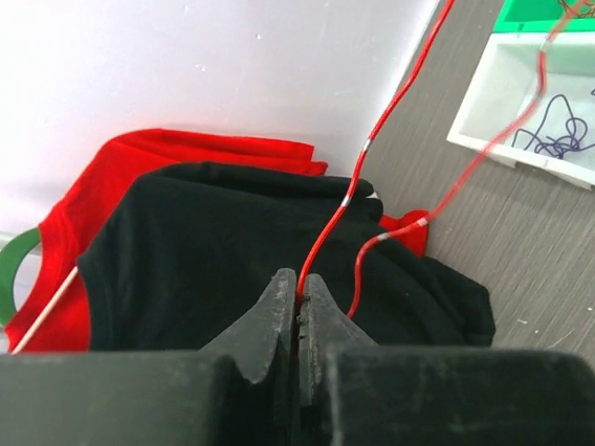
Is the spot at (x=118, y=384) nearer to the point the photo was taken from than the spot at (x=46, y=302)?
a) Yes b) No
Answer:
a
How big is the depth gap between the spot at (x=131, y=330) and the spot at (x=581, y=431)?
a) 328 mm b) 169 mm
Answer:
a
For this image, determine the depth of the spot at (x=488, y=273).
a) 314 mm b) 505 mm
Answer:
b
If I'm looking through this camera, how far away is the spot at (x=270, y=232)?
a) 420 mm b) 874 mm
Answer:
a
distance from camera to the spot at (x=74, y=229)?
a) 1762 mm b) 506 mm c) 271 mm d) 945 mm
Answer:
b
